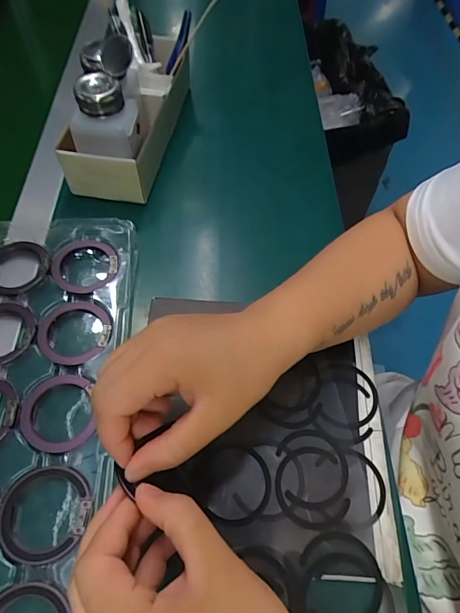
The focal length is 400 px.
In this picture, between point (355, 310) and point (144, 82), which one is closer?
point (355, 310)

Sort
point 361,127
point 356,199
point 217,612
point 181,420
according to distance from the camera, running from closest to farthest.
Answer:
point 217,612 → point 181,420 → point 361,127 → point 356,199

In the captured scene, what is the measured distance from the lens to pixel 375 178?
921 millimetres

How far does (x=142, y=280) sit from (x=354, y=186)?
2.334 feet

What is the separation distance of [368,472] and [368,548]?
4.9cm

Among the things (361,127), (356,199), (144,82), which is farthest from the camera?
(356,199)

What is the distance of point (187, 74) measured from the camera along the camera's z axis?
0.496m

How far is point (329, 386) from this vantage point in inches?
12.81

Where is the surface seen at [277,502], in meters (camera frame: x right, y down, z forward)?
(0.033, 0.138, 0.282)

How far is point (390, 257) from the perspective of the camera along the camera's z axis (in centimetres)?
31.7

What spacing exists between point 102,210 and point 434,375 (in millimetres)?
336

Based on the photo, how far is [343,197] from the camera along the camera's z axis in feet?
3.096

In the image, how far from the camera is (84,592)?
0.167m

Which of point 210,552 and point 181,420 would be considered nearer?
point 210,552

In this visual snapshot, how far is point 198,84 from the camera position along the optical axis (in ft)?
1.741

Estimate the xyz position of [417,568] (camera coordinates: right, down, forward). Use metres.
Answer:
(0.137, 0.191, 0.293)

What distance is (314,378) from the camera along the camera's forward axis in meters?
0.328

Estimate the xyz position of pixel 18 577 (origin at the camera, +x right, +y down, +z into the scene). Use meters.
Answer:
(-0.130, 0.167, 0.248)

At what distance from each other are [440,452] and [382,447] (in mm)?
44

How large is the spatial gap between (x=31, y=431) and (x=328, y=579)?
0.747 ft

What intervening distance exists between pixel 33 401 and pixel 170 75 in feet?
1.251

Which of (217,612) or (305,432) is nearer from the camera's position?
(217,612)

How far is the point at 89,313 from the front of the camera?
0.346 m
